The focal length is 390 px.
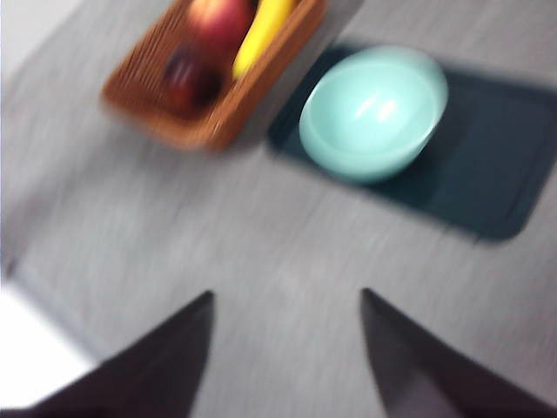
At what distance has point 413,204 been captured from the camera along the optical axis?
0.357 metres

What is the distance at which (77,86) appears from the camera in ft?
2.003

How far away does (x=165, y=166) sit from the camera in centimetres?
47.6

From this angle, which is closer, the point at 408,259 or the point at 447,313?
the point at 447,313

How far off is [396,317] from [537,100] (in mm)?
362

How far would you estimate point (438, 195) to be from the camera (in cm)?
35.4

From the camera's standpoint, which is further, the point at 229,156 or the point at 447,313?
the point at 229,156

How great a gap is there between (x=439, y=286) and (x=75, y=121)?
1.744 ft

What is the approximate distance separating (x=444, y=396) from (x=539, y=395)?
0.872 ft

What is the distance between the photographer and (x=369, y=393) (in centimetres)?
30.2

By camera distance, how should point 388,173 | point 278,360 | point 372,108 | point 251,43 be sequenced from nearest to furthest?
1. point 278,360
2. point 388,173
3. point 372,108
4. point 251,43

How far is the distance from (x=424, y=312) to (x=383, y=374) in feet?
0.776

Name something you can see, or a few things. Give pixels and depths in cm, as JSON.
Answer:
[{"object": "plum", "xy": [194, 76], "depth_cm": 44.8}, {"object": "basket", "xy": [218, 122], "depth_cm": 39.8}]

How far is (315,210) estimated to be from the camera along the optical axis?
0.388m

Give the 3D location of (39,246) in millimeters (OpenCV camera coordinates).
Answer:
(-297, 47, 476)

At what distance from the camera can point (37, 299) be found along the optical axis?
441mm

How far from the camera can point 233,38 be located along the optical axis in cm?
48.6

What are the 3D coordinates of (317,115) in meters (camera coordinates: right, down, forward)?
(0.031, -0.091, 0.387)
